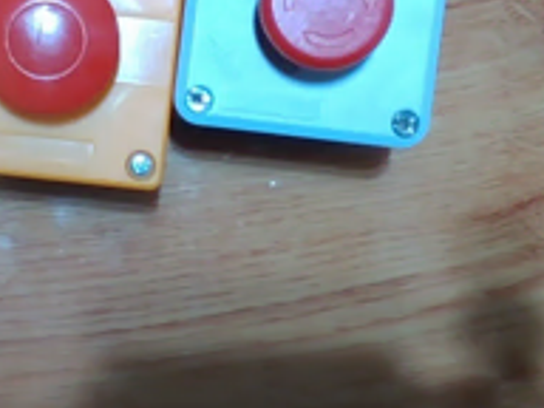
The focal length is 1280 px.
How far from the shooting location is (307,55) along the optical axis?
13.42 inches

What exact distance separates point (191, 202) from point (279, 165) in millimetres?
32

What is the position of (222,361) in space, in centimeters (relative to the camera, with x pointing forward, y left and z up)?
(43.6, 1.7, -5.3)

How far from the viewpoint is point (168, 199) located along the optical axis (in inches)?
16.90

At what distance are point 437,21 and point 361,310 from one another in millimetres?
117

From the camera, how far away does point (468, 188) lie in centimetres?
44.3

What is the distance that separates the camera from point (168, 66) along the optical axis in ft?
1.182

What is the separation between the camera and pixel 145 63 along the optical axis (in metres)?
0.359

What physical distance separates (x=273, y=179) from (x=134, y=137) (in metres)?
0.083

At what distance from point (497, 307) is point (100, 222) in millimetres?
136

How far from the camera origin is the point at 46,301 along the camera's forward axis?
426 millimetres

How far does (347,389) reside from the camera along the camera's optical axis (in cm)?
44.2

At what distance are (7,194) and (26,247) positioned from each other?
0.019 m

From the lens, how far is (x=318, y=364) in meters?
0.440

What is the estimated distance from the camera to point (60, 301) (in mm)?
427

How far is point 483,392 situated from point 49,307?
148mm

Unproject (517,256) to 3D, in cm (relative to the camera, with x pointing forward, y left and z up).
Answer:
(44.7, -8.1, -1.7)

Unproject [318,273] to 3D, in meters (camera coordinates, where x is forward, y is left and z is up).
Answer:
(0.438, -0.015, -0.023)
